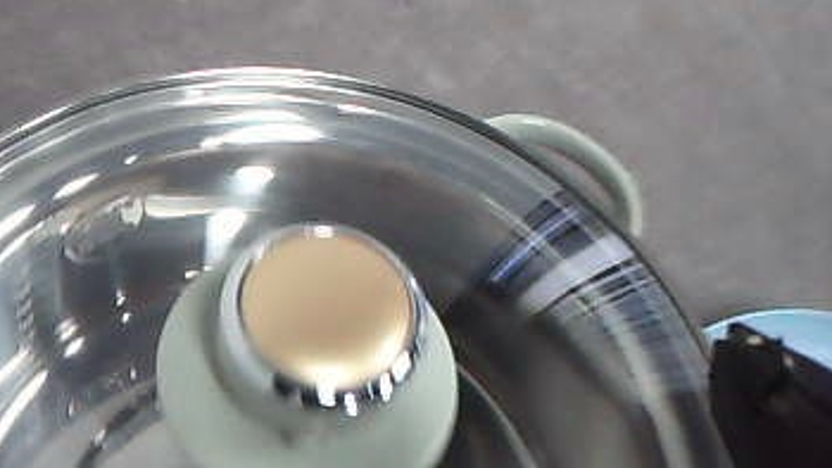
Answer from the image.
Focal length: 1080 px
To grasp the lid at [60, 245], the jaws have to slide left.
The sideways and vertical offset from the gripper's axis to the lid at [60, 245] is 8.8 centimetres to the left and 7.0 centimetres down.
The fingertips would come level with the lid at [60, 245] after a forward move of 17.8 centimetres.
